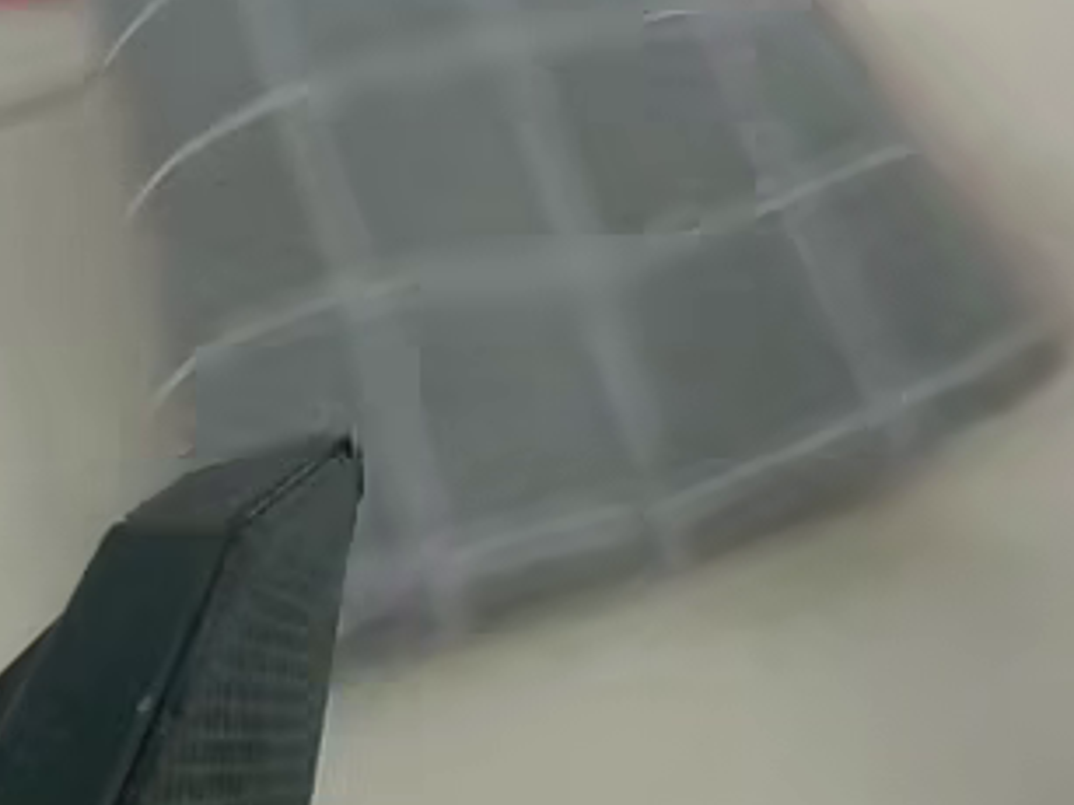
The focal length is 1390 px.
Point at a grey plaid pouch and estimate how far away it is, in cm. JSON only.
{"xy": [575, 260], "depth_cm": 21.2}
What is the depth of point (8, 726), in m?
0.064
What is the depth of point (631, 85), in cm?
23.4
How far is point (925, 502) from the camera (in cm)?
20.1
